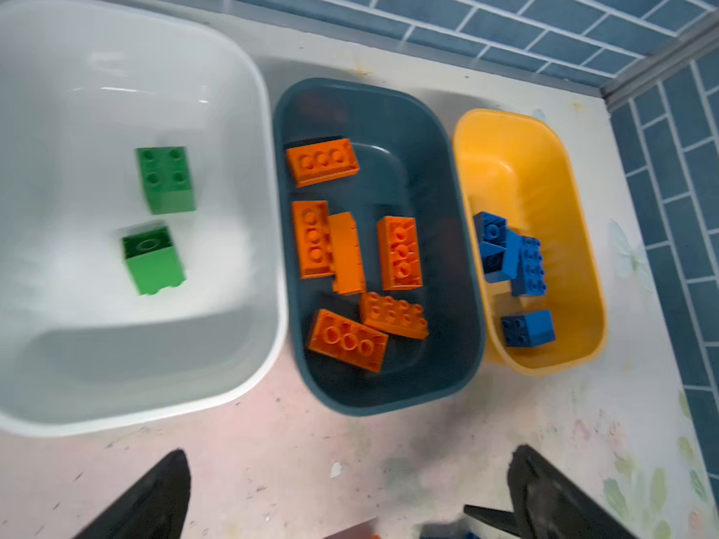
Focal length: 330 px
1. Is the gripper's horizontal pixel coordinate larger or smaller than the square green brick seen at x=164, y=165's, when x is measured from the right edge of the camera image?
smaller
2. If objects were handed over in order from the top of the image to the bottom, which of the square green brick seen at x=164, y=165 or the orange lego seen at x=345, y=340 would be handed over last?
the orange lego
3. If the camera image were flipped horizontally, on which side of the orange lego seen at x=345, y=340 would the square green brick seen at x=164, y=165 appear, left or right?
right
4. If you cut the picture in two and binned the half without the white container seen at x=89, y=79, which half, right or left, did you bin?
right
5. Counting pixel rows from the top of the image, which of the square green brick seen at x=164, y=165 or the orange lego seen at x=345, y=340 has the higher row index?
the orange lego
